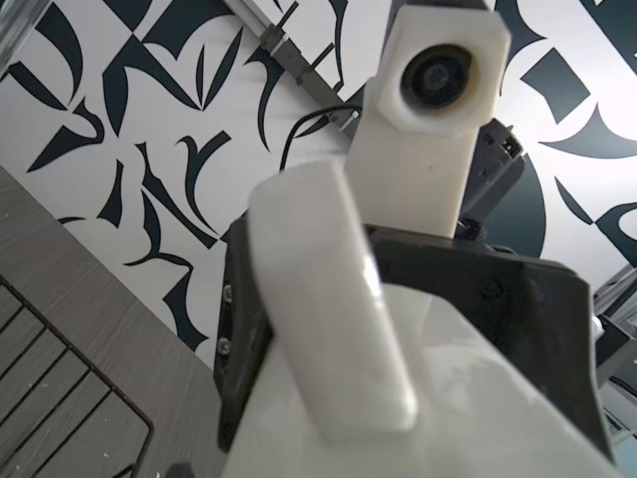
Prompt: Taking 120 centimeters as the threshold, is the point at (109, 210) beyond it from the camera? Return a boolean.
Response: false

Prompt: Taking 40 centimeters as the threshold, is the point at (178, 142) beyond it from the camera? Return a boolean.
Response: true

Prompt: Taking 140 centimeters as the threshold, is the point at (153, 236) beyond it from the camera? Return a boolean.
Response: false

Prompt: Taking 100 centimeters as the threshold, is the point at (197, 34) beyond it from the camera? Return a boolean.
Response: false

